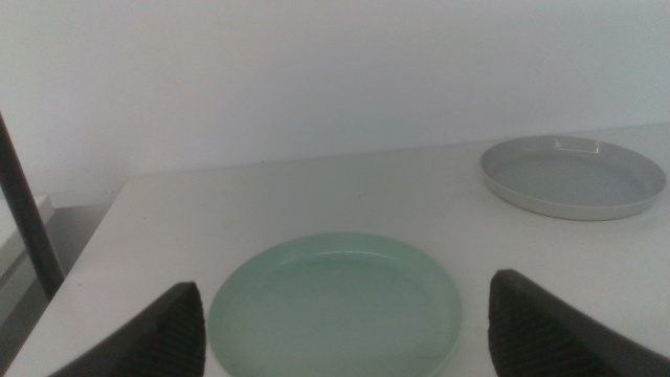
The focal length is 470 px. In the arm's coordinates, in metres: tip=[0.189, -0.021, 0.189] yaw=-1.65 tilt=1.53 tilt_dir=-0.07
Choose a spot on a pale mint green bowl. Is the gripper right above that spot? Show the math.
Pale mint green bowl: pixel (335, 304)
Spot straight below the gripper: below the image
Offset right in the image ≈ -0.012 m
Offset up in the image ≈ 0.211 m
Image right, in the arm's axes = (cos(yaw), sin(yaw)) = (cos(-1.65), sin(-1.65)) = (-0.079, -0.997)
Image up, in the arm's axes = (-sin(yaw), cos(yaw)) = (0.997, -0.079)
Move = offset right × image right + offset up × image up = -0.012 × (-0.079, -0.997) + 0.211 × (0.997, -0.079) = (0.211, -0.005) m
New position = tip + move = (0.189, -0.021) + (0.211, -0.005) = (0.400, -0.026) m
Length of the move = √(0.211² + (-0.005)²) = 0.211 m
Lined up (within 0.02 m)? 0.211 ≥ 0.02, so no
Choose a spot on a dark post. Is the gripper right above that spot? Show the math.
Dark post: pixel (26, 209)
Spot straight below the gripper: below the image
Offset right in the image ≈ -0.272 m
Offset up in the image ≈ 0.270 m
Image right, in the arm's axes = (cos(yaw), sin(yaw)) = (cos(-1.65), sin(-1.65)) = (-0.079, -0.997)
Image up, in the arm's axes = (-sin(yaw), cos(yaw)) = (0.997, -0.079)
Move = offset right × image right + offset up × image up = -0.272 × (-0.079, -0.997) + 0.270 × (0.997, -0.079) = (0.291, 0.250) m
New position = tip + move = (0.189, -0.021) + (0.291, 0.250) = (0.480, 0.229) m
Length of the move = √(0.291² + 0.250²) = 0.384 m
Lined up (within 0.02 m)? 0.384 ≥ 0.02, so no
